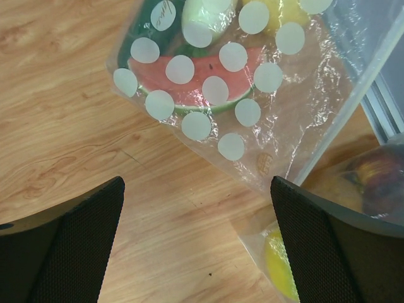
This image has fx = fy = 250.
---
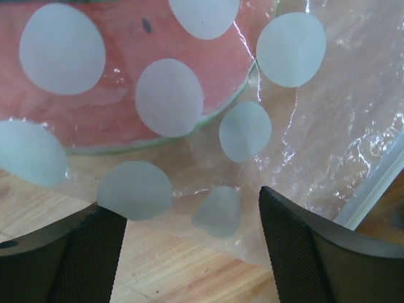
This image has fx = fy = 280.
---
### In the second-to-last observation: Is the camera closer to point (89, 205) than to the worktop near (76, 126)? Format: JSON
{"value": true}

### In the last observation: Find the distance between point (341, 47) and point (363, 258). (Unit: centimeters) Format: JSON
{"value_cm": 14.3}

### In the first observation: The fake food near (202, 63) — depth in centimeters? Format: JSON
{"value_cm": 24.8}

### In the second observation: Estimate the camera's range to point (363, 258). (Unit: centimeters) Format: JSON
{"value_cm": 6.1}

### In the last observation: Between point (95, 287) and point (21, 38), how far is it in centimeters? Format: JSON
{"value_cm": 9.0}

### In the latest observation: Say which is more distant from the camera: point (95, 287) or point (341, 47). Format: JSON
{"value": "point (341, 47)"}

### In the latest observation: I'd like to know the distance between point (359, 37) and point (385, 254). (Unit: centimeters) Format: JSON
{"value_cm": 14.7}

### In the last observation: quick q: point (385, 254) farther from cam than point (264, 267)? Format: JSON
{"value": false}

